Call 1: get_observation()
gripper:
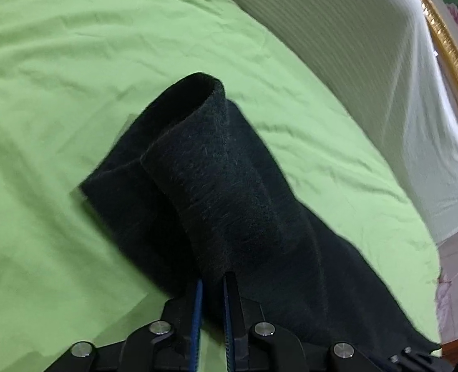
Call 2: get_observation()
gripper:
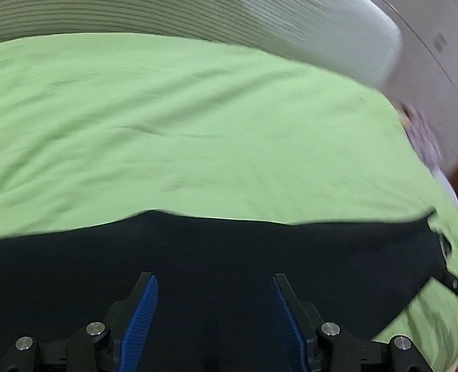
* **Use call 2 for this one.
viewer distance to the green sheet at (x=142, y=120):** 0.299 meters
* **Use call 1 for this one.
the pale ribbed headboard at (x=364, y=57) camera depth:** 0.453 meters
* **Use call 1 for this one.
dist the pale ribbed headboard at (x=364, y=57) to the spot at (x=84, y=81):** 0.531 meters
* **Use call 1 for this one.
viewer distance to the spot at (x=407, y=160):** 0.677 meters
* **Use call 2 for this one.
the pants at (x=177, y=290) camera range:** 0.179 meters
